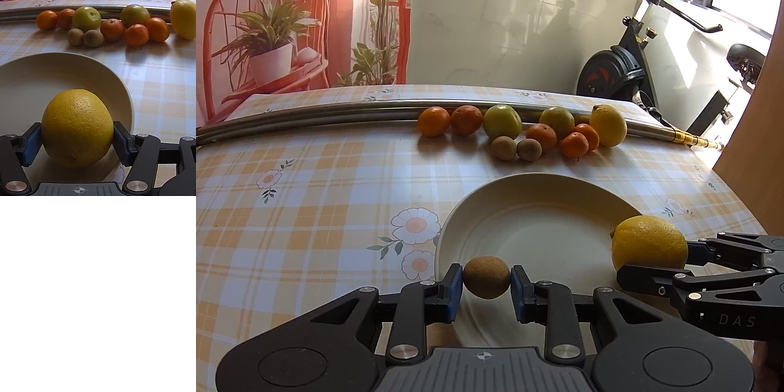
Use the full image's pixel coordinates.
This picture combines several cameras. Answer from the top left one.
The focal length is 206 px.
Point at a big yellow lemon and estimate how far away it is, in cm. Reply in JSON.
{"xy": [77, 127], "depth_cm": 11.2}
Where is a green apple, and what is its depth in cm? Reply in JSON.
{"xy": [86, 19], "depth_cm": 31.1}
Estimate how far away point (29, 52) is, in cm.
32.3
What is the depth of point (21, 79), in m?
0.257
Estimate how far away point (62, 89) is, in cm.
24.0
